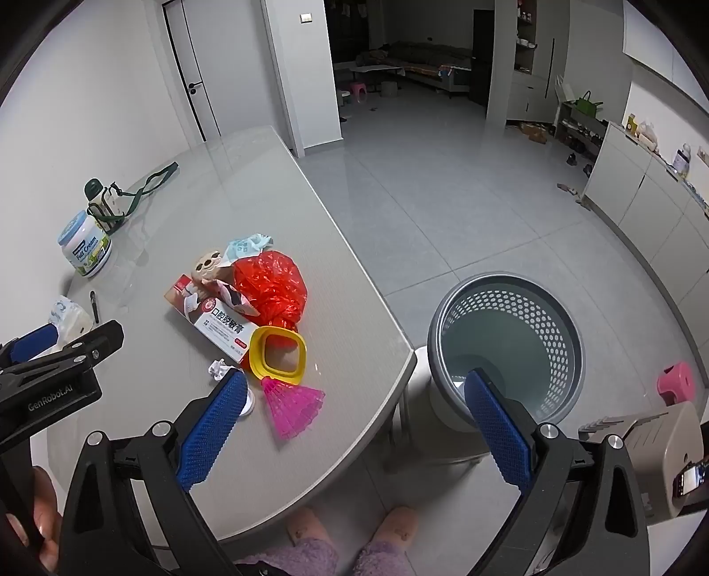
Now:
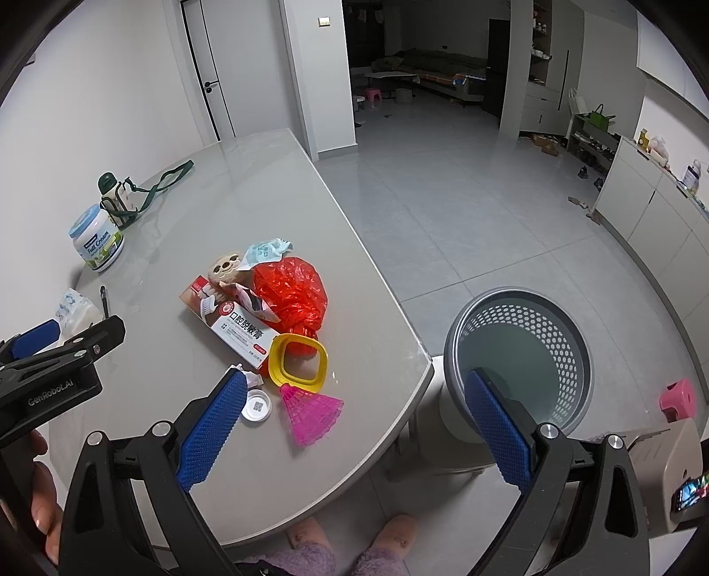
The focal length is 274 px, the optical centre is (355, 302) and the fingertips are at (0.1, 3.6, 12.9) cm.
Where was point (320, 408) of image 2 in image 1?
[301, 400]
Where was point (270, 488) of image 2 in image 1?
[257, 482]
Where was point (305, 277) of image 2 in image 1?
[284, 270]
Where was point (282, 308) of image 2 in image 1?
[261, 302]
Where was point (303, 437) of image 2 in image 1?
[285, 429]
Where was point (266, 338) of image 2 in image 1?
[246, 332]
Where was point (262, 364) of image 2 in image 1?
[243, 358]
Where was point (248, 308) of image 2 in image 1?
[229, 303]
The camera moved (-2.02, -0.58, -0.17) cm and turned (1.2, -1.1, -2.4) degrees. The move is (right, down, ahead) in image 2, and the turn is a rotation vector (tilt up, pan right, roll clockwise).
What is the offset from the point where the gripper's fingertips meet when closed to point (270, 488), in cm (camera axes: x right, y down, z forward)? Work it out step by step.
In image 1: (257, 482)
Lens distortion: too large to triangulate
Depth by eye ≈ 25.0 cm
Right of the camera ≈ -9.8 cm
Down from the camera ≈ 21.5 cm
Offset = (right, down, depth) - fingertips = (-9.8, 21.5, 25.0) - (0.1, 3.6, 12.9) = (-9.9, 17.9, 12.1) cm
Would the fingertips close on that exact spot? no
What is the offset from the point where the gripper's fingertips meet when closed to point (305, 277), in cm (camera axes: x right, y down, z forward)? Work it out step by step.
In image 1: (284, 270)
Lens distortion: too large to triangulate
Depth by eye ≈ 35.1 cm
Right of the camera = (x - centre x) * depth / focal length = (305 - 355) * 35.1 / 274 = -6.4 cm
Down from the camera = (y - centre y) * depth / focal length = (277 - 302) * 35.1 / 274 = -3.2 cm
Offset = (right, down, depth) - fingertips = (-6.4, -3.2, 35.1) - (0.1, 3.6, 12.9) = (-6.5, -6.8, 22.2) cm
Would the fingertips close on that exact spot? no
